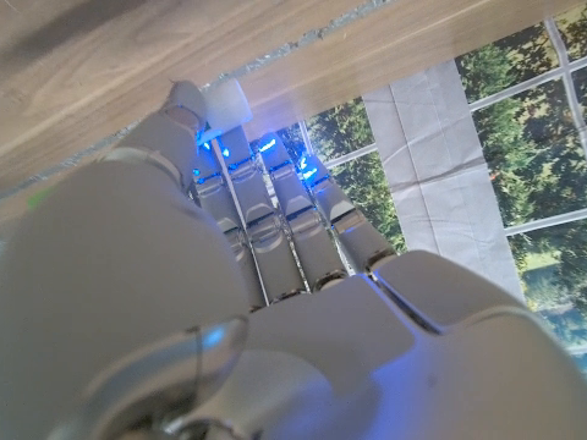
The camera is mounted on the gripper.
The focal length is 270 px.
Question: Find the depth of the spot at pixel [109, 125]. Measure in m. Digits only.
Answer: 0.286

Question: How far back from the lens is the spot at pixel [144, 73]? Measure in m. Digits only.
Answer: 0.222

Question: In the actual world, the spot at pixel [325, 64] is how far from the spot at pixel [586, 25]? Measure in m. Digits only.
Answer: 0.401

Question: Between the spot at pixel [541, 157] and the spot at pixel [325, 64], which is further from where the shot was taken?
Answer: spot at pixel [541, 157]

